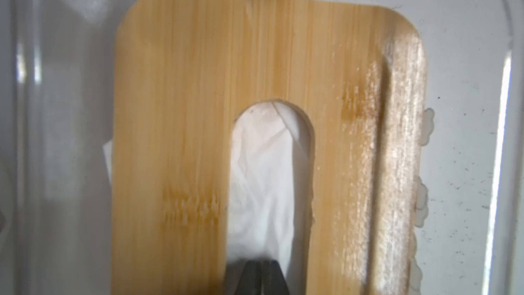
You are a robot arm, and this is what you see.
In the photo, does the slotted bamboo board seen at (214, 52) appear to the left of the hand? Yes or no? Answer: Yes
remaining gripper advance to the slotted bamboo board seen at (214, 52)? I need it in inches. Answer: Approximately 1.1 inches
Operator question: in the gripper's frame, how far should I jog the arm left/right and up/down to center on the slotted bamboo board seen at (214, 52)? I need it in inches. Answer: 0.7 inches left; 2.9 inches up
